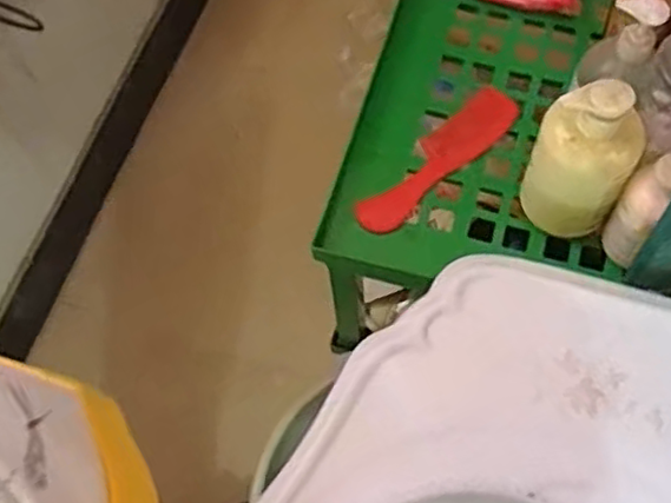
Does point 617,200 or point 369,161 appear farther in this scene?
point 369,161

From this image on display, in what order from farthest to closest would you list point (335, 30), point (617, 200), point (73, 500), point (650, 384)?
point (335, 30) → point (617, 200) → point (650, 384) → point (73, 500)

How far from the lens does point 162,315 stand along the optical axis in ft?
4.82

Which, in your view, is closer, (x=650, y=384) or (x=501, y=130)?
(x=650, y=384)

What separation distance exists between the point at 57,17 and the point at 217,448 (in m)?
0.73

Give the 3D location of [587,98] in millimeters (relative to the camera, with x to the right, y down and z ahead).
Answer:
(202, -123, 603)

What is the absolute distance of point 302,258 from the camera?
1468mm

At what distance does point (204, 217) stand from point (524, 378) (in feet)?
3.47

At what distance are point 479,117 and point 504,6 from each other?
14.8 cm

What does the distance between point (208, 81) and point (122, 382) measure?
2.161 ft

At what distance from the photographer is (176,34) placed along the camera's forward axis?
1650mm

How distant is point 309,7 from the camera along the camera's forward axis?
161.6 centimetres

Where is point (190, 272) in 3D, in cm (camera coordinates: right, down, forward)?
(-28.1, 4.1, 150.6)

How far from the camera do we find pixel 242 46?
5.392 ft

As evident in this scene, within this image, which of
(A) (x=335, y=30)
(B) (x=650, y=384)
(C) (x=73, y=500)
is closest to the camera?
(C) (x=73, y=500)

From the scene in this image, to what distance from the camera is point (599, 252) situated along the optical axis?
736mm

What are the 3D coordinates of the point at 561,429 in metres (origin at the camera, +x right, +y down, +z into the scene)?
(0.174, 0.137, 0.580)

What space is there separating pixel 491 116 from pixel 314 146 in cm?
78.0

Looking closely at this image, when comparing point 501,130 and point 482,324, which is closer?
point 482,324

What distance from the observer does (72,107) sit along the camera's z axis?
1.27m

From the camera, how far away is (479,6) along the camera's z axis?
2.848 feet

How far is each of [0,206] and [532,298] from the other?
0.92 metres

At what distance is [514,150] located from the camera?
30.97 inches
